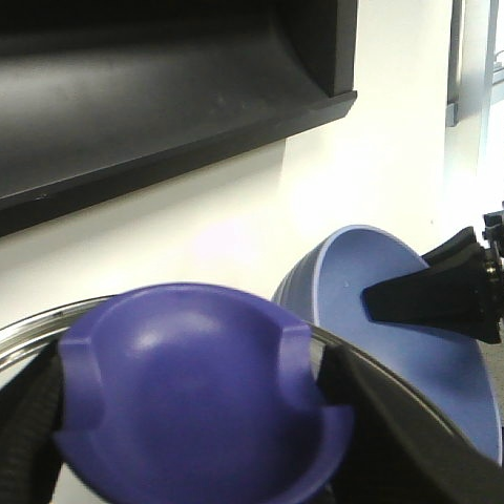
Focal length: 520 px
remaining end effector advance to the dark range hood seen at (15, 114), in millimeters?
193 mm
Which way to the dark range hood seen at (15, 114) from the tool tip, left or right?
left
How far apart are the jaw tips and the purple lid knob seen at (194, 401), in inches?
0.4 in
